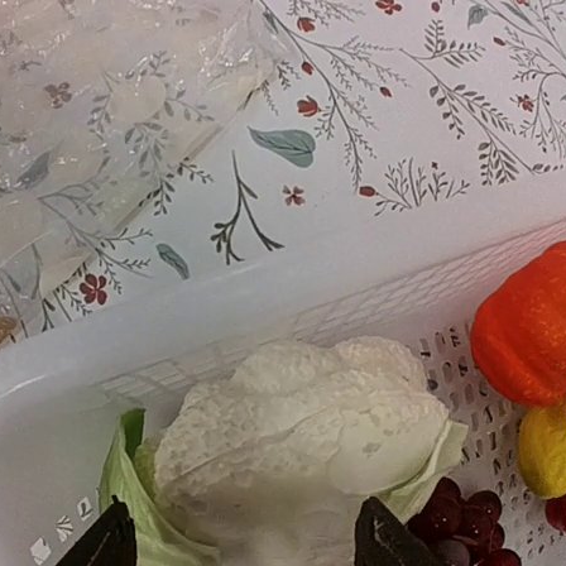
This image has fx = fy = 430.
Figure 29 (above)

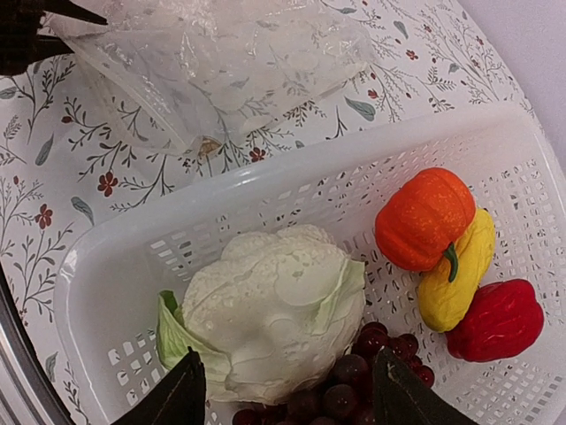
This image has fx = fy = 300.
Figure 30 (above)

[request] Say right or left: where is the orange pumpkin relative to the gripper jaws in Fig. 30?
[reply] right
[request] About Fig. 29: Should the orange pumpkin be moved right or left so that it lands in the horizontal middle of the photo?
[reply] left
